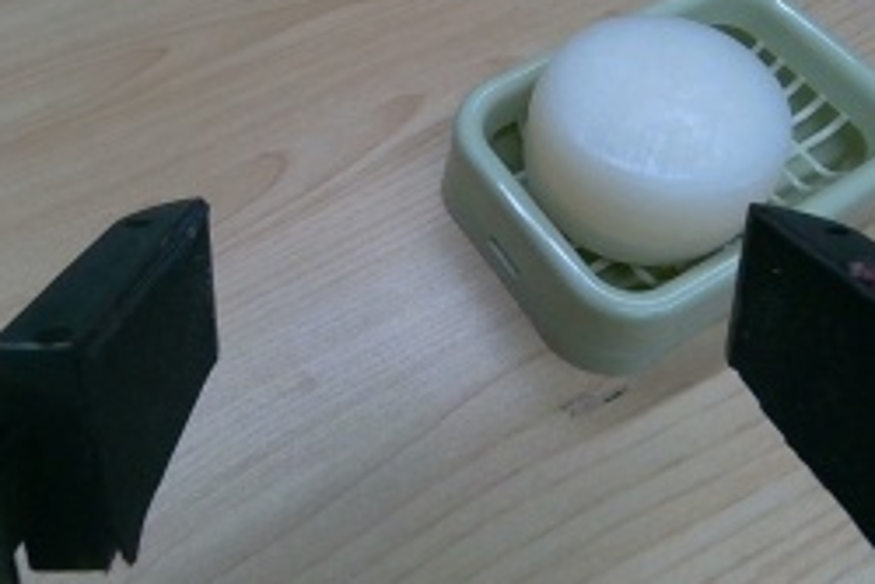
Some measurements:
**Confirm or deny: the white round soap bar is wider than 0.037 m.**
yes

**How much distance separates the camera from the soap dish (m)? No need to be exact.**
0.18 m

